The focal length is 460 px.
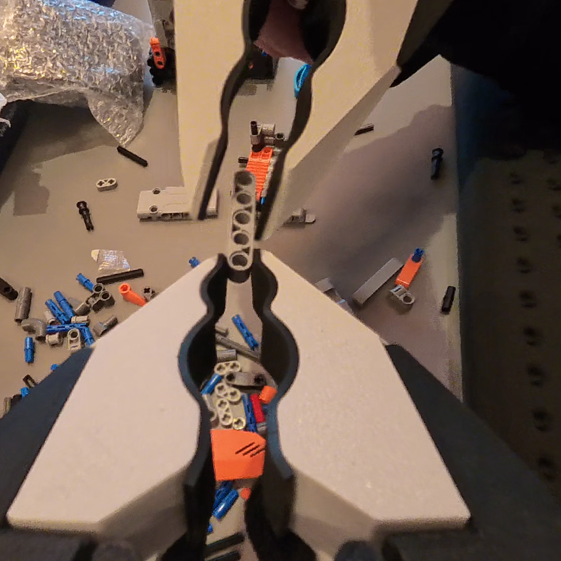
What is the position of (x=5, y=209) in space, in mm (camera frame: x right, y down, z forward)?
(-210, -52, 335)

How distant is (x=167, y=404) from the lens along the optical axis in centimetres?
7.9

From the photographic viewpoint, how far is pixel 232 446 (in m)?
0.228

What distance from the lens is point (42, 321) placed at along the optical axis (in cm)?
27.6

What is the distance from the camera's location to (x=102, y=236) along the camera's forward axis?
1.045ft

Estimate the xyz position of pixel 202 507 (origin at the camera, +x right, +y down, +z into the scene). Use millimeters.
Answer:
(-37, 103, 201)

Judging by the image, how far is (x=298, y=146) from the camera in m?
0.140

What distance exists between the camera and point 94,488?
2.49 inches

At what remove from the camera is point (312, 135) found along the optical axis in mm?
140

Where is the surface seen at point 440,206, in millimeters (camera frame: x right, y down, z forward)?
(104, -48, 323)

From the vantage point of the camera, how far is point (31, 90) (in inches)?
12.94

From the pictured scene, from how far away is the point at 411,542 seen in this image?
61 mm
